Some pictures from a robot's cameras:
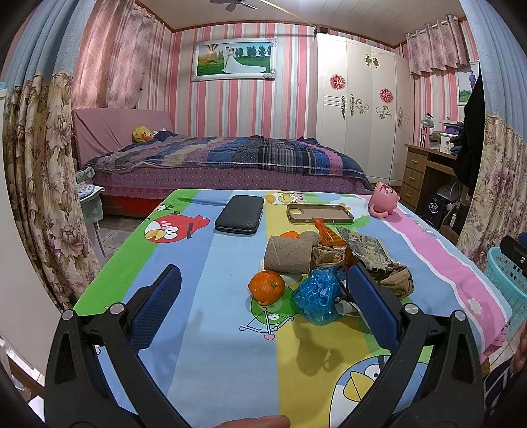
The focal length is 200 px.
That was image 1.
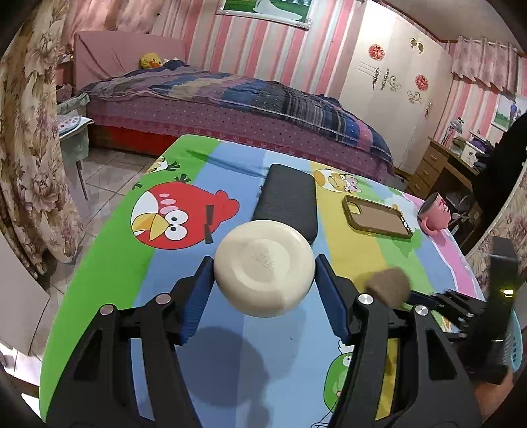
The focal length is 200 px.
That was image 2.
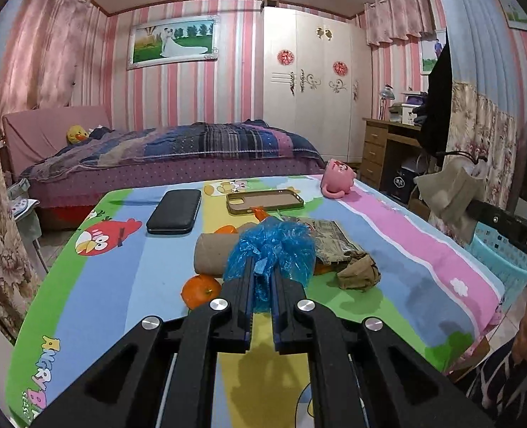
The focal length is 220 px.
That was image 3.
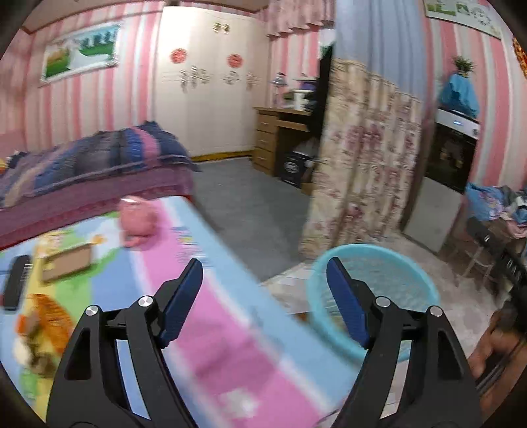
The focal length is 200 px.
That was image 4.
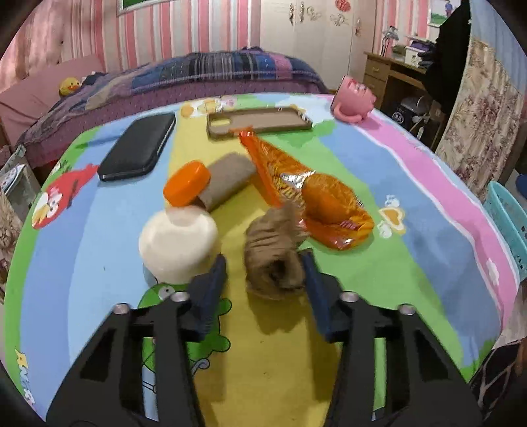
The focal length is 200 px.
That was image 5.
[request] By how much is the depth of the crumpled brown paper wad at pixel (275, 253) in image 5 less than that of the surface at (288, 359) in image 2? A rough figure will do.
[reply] 0.04 m
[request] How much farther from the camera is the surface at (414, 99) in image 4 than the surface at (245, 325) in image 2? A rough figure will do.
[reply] 0.63 m
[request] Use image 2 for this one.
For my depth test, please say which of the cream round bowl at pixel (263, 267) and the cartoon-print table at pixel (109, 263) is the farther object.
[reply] the cartoon-print table
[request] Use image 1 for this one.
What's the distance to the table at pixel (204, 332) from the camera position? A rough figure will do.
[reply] approximately 0.18 m
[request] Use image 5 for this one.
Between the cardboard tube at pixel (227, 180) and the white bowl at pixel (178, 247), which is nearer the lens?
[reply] the white bowl
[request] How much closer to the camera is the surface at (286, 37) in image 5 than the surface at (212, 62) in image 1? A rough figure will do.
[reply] 0.85 m
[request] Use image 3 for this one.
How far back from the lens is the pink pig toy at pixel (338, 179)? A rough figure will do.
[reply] approximately 0.48 m
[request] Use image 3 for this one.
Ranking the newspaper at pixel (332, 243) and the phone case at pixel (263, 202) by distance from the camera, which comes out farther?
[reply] the phone case
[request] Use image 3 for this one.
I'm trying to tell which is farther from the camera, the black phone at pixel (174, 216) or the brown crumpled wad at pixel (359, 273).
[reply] the black phone
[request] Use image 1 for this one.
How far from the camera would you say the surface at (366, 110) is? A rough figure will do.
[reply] approximately 2.25 m
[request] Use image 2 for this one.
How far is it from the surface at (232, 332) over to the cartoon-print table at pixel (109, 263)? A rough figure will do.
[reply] approximately 0.13 m
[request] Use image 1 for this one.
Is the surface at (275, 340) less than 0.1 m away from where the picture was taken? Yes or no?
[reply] no
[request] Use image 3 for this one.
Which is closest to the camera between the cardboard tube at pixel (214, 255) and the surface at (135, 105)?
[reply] the cardboard tube at pixel (214, 255)
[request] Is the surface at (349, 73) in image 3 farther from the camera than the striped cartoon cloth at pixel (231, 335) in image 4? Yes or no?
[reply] yes
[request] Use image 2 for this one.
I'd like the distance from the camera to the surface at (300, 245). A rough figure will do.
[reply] approximately 0.12 m
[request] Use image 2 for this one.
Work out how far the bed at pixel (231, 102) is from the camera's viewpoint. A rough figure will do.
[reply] approximately 0.92 m
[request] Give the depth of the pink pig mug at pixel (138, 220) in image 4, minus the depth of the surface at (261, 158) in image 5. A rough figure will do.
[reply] 0.17 m
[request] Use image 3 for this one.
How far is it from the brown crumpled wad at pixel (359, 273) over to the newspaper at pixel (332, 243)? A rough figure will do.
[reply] approximately 0.07 m
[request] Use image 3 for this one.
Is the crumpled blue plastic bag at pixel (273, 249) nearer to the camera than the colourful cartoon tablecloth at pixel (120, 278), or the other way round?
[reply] the crumpled blue plastic bag
